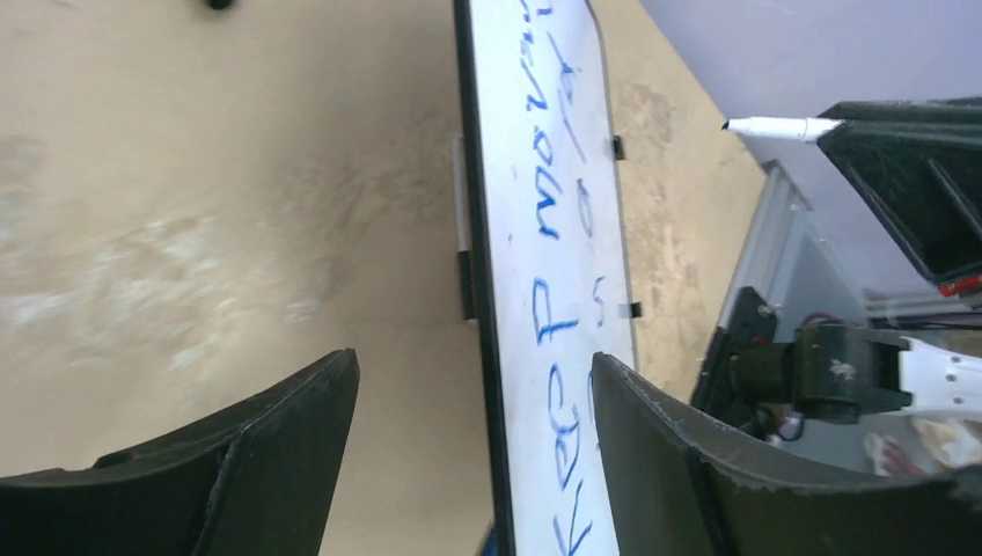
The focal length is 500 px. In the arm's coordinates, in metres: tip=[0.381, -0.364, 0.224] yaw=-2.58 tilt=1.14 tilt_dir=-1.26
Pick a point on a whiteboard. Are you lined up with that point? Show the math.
Whiteboard: at (547, 234)
Where the gripper would land if lowered vertically: (332, 382)
Gap right in the picture ≈ 0.063 m
Gap up in the picture ≈ 0.067 m
Picture right, in the arm's axes = (cos(yaw), sin(yaw)) = (cos(-2.58), sin(-2.58)) = (-0.846, -0.533)
Picture up, in the arm's axes = (-sin(yaw), cos(yaw)) = (0.533, -0.846)
Move = gap right × picture right + gap up × picture up = 0.063 × (-0.846, -0.533) + 0.067 × (0.533, -0.846) = (-0.018, -0.090) m
New position = tip + move = (0.381, -0.364) + (-0.018, -0.090) = (0.363, -0.454) m
Length of the move = √((-0.018)² + (-0.090)²) = 0.092 m
Lined up (within 0.02 m)? 0.092 ≥ 0.02, so no
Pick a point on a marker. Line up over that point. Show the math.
Marker: at (803, 130)
Where the gripper would land if lowered vertically: (332, 382)
Gap right in the picture ≈ 0.126 m
Gap up in the picture ≈ 0.095 m
Picture right, in the arm's axes = (cos(yaw), sin(yaw)) = (cos(-2.58), sin(-2.58)) = (-0.846, -0.533)
Picture up, in the arm's axes = (-sin(yaw), cos(yaw)) = (0.533, -0.846)
Move = gap right × picture right + gap up × picture up = 0.126 × (-0.846, -0.533) + 0.095 × (0.533, -0.846) = (-0.056, -0.148) m
New position = tip + move = (0.381, -0.364) + (-0.056, -0.148) = (0.325, -0.512) m
Length of the move = √((-0.056)² + (-0.148)²) = 0.158 m
Lined up before the move (within 0.02 m)? 0.158 ≥ 0.02, so no
